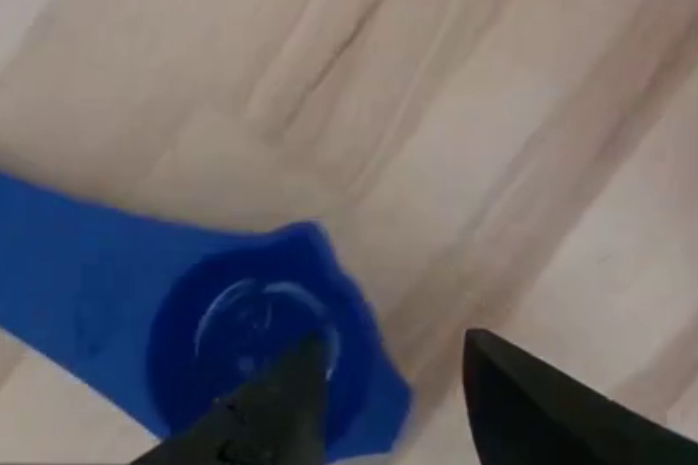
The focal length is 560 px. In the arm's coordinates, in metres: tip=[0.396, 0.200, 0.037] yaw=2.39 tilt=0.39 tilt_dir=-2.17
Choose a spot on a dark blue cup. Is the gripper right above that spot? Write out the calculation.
Dark blue cup: at (216, 331)
Spot straight below the gripper: (392, 347)
Offset right in the picture ≈ -0.041 m
Offset up in the picture ≈ 0.003 m
Picture right, in the arm's axes = (cos(yaw), sin(yaw)) = (cos(2.39), sin(2.39)) = (-0.731, 0.683)
Picture up, in the arm's axes = (-sin(yaw), cos(yaw)) = (-0.683, -0.731)
Move = offset right × picture right + offset up × picture up = -0.041 × (-0.731, 0.683) + 0.003 × (-0.683, -0.731) = (0.028, -0.030) m
Target = tip + move = (0.396, 0.200) + (0.028, -0.030) = (0.424, 0.170) m
Distance to move = √(0.028² + (-0.030)²) = 0.041 m
Lined up (within 0.02 m)? 0.041 ≥ 0.02, so no
